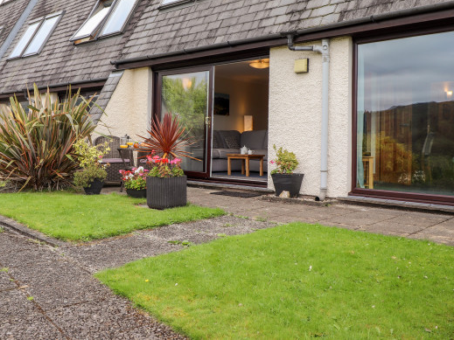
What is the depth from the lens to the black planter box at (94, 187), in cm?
691.0
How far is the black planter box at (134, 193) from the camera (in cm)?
645.3
